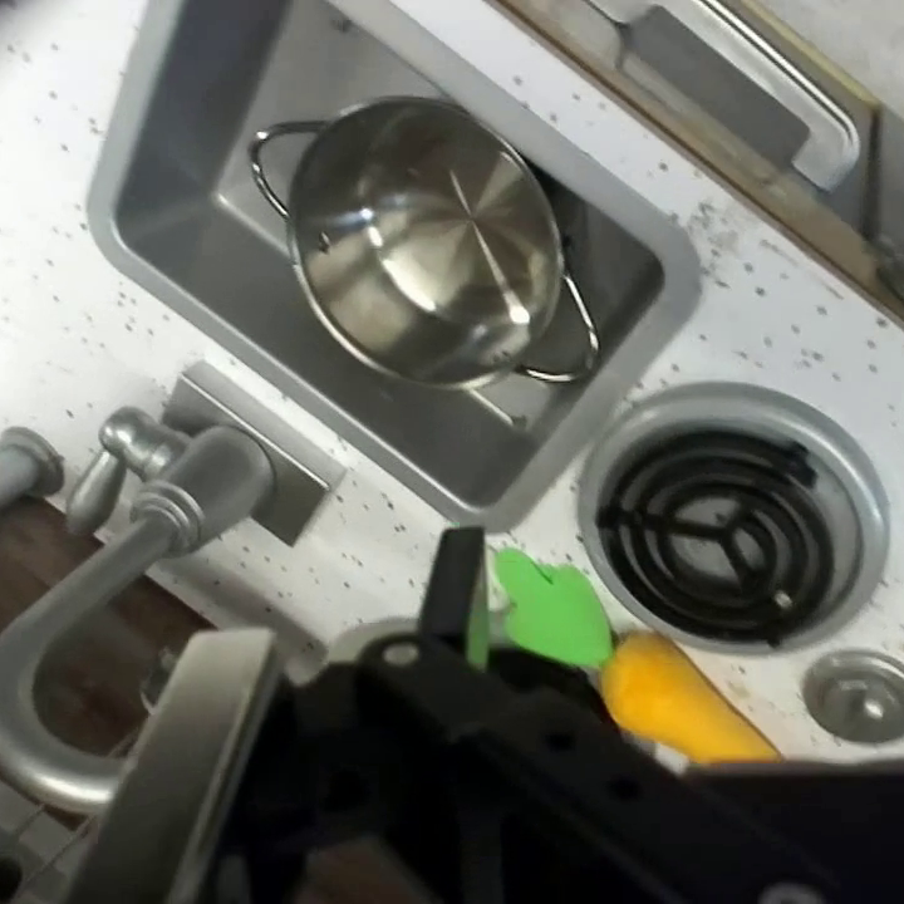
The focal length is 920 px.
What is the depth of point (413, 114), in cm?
38.2
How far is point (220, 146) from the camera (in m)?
0.46
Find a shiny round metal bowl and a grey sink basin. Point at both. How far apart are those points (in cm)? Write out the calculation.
Shiny round metal bowl: pixel (426, 242), depth ~ 41.3 cm
Grey sink basin: pixel (242, 64), depth ~ 42.7 cm
Offset across the image ~ 12.2 cm
Depth offset = 42.7 - 41.3 = 1.4 cm
Distance = sqrt(offset across the image**2 + depth offset**2) = sqrt(12.2**2 + 1.4**2) = 12.3 cm
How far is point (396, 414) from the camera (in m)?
0.45
